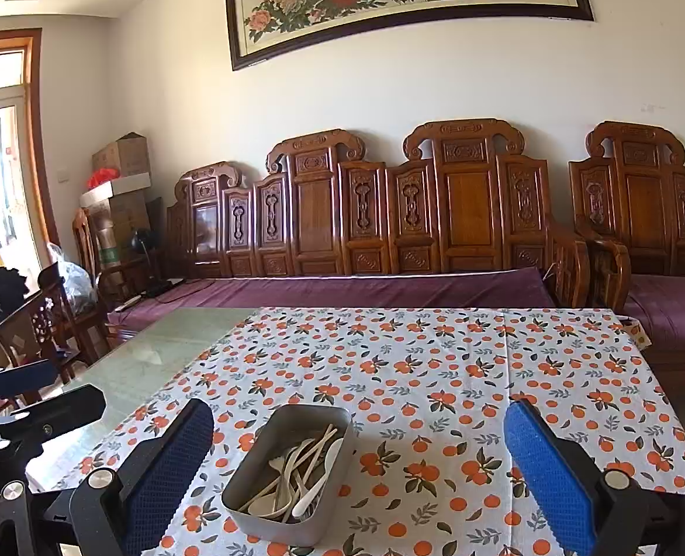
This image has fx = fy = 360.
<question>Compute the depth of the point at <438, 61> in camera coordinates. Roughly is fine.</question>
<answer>The point at <438, 61> sits about 135 cm away.</answer>
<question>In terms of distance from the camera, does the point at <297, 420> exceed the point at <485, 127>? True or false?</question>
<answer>false</answer>
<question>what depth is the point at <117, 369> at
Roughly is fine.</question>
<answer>Its depth is about 81 cm.</answer>
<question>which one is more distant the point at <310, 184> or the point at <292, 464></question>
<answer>The point at <310, 184>, it's more distant.</answer>
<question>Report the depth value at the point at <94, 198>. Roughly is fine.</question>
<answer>The point at <94, 198> sits about 182 cm away.</answer>
